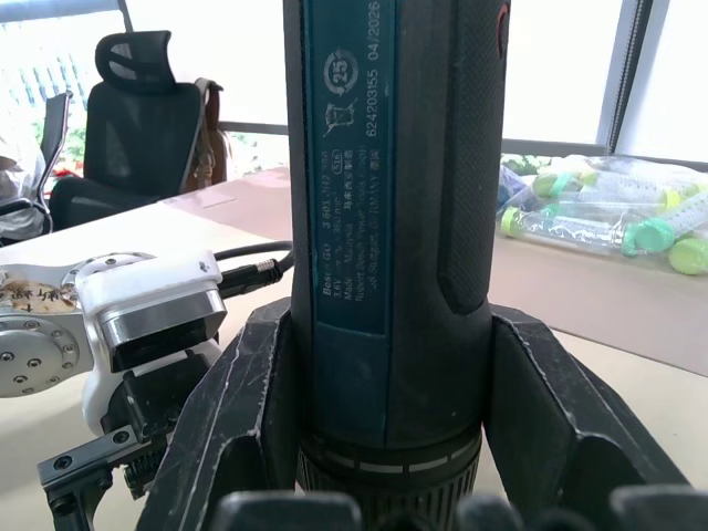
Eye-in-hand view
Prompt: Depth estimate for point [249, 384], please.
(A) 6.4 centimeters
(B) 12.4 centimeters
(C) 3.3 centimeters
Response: A

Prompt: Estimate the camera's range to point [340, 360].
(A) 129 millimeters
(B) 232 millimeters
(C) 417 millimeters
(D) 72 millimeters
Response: D

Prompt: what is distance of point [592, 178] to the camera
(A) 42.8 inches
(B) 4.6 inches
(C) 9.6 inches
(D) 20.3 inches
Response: D

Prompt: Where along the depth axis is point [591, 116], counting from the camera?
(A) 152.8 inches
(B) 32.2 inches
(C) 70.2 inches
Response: B

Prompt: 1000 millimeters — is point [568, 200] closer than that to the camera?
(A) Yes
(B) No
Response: A

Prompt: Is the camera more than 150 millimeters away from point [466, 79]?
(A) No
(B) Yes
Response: A

